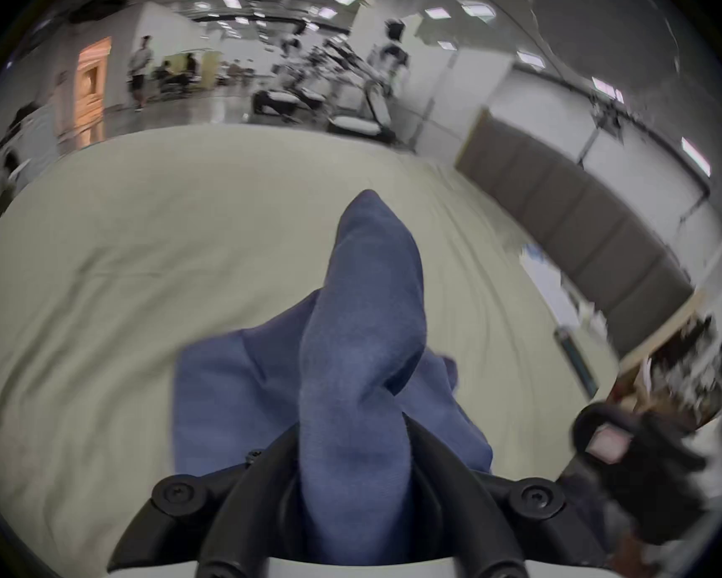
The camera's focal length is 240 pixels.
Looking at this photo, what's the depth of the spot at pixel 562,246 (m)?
Approximately 0.595 m.
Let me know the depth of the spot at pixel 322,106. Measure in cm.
I'd estimate 378.7 cm.
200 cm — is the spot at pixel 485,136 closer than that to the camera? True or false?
True
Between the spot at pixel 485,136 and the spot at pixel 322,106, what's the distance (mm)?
I'd say 4369 mm.
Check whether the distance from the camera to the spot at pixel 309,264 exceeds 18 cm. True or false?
True
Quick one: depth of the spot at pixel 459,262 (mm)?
Its depth is about 388 mm.
